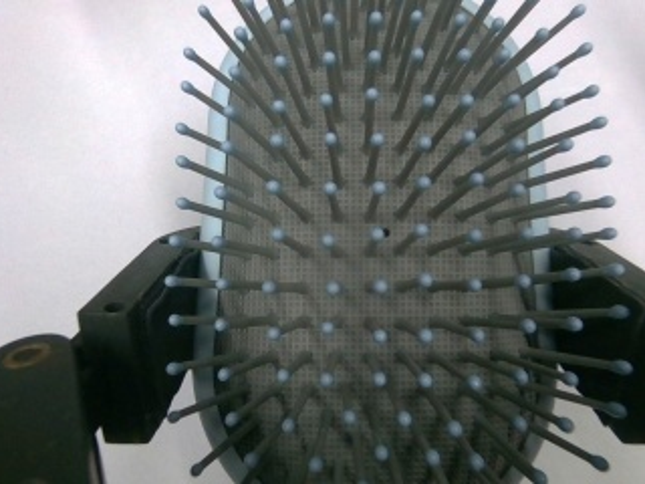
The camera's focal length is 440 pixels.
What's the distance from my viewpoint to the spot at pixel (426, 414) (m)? 0.078 meters
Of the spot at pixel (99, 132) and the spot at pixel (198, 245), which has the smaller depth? the spot at pixel (198, 245)
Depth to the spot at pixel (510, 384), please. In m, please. 0.079 meters
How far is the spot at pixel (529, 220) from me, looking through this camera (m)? 0.084 meters
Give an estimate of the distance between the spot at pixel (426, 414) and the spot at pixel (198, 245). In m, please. 0.051 meters
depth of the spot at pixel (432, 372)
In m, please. 0.080 meters
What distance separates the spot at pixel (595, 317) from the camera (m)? 0.070 meters
